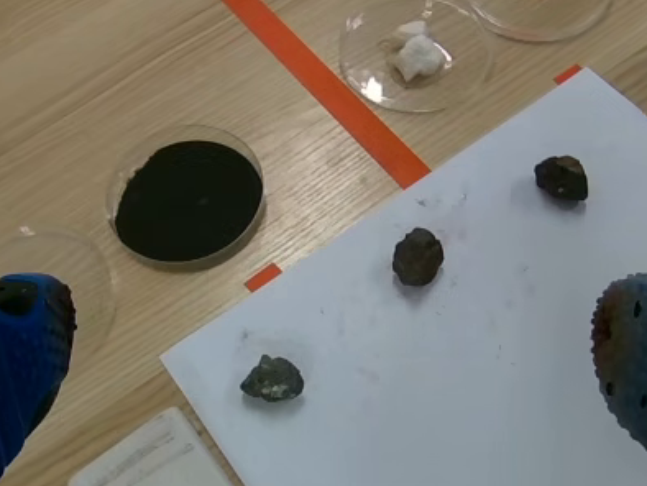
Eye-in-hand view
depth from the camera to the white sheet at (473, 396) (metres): 0.306
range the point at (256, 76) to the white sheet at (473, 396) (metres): 0.232
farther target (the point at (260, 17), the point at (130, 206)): point at (260, 17)
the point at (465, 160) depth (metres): 0.372
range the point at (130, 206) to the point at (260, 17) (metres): 0.158
